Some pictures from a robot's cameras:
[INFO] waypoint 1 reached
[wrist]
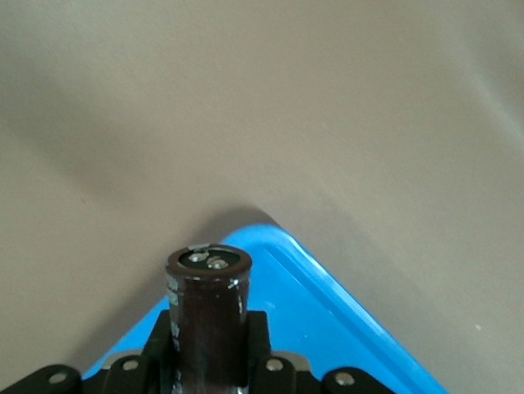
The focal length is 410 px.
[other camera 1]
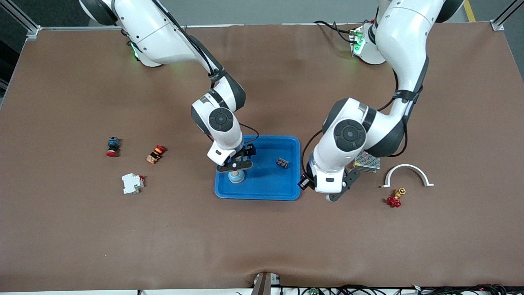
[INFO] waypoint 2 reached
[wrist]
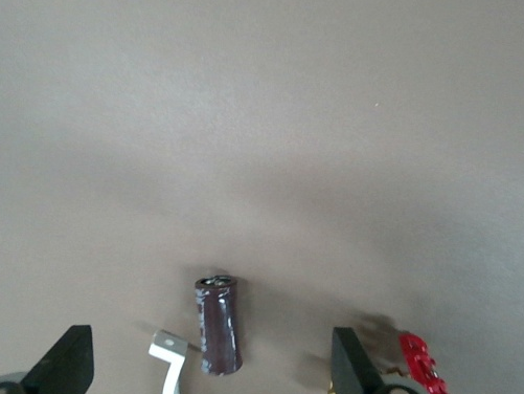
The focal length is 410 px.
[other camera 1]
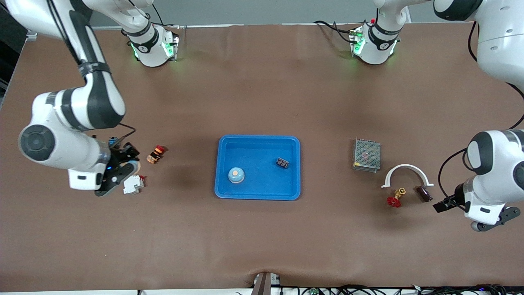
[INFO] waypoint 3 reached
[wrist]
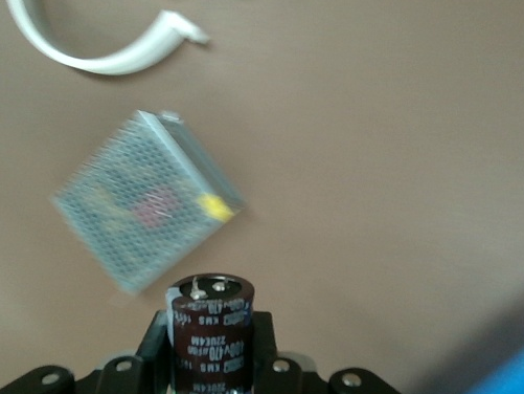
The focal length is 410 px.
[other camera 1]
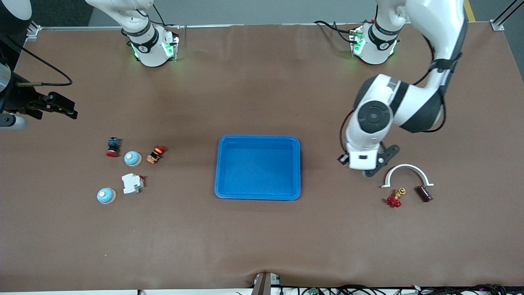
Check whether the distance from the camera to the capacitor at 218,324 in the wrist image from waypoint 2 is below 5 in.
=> No
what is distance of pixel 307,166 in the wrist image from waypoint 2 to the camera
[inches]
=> 11
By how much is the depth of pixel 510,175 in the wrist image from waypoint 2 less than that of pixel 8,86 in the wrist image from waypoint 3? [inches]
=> 3
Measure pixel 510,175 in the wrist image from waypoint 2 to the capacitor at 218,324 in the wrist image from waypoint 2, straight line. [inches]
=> 8
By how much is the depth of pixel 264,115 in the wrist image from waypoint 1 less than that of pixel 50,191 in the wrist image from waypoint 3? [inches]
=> 2
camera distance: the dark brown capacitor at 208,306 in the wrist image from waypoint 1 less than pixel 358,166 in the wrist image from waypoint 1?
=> Yes
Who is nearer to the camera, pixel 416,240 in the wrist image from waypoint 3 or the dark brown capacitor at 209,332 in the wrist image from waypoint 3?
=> dark brown capacitor at 209,332 in the wrist image from waypoint 3
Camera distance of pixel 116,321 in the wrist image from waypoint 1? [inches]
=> 13
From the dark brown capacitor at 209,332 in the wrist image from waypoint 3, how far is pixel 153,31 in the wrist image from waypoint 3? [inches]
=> 10
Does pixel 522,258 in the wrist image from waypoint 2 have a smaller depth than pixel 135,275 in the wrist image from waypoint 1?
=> Yes
